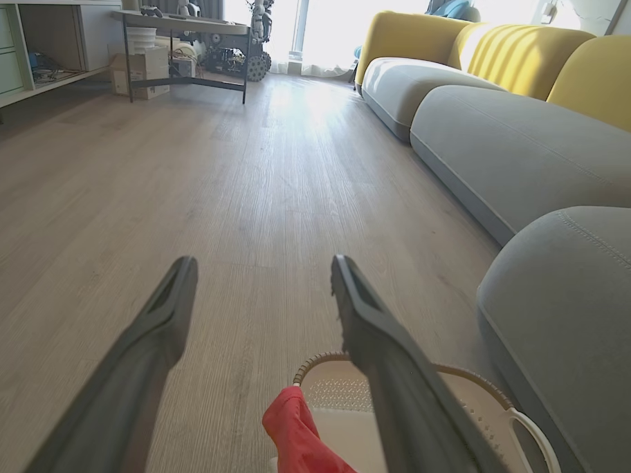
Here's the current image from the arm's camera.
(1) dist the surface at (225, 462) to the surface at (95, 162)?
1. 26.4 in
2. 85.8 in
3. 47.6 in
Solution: 3
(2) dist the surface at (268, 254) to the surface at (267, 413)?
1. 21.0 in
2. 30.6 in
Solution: 1
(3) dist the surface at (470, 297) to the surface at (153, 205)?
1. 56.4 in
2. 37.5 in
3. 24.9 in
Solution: 2
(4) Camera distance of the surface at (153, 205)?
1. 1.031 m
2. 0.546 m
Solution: 1
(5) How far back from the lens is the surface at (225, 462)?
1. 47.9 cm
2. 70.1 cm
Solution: 1
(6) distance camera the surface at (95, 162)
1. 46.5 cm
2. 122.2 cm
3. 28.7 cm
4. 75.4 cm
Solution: 2
